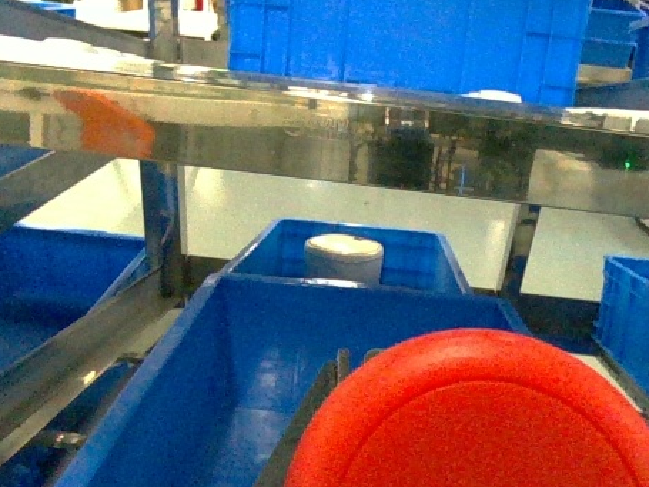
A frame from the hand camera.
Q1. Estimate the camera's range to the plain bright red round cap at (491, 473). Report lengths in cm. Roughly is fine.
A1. 6 centimeters

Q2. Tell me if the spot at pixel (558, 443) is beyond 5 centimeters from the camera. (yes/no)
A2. Yes

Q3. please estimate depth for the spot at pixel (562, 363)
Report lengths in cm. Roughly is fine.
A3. 6 centimeters

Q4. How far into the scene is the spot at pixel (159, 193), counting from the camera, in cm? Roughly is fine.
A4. 105 centimeters

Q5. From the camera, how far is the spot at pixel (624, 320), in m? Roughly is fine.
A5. 0.96 meters

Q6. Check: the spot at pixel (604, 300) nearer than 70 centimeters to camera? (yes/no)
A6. No

